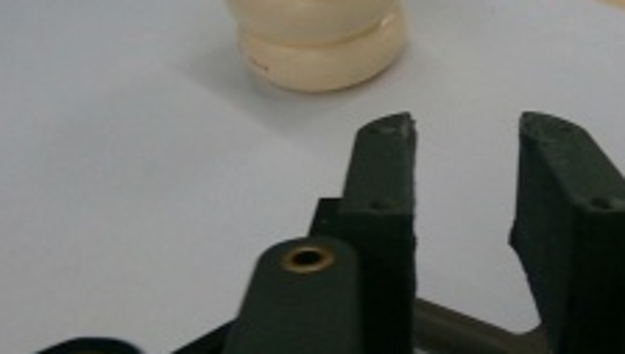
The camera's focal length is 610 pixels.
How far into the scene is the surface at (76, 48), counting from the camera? 43.7 cm.
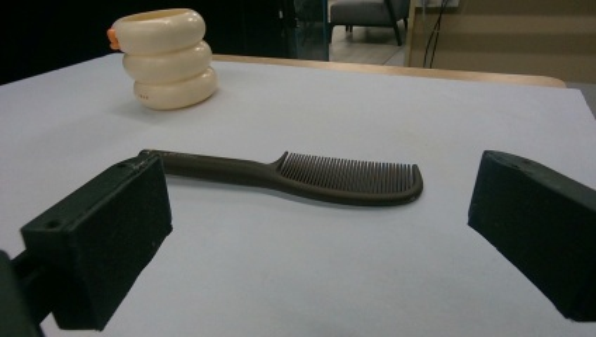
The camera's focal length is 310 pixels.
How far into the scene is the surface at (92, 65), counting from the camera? 59.9 cm.
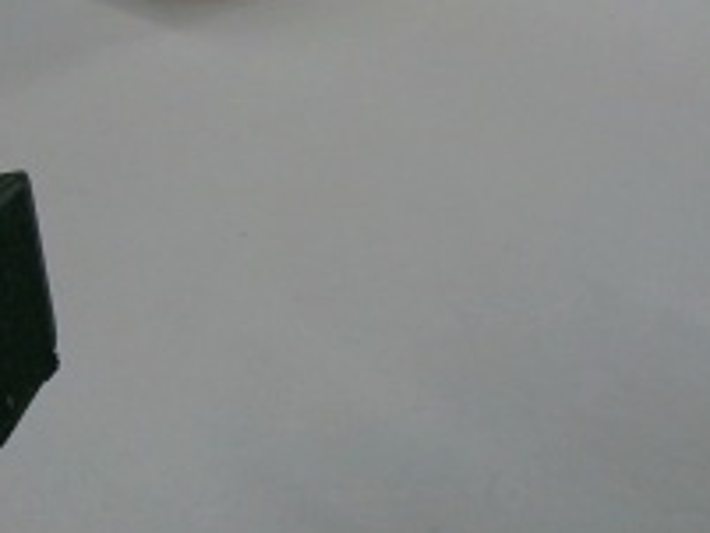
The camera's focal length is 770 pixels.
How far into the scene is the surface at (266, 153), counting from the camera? 25.2 cm.
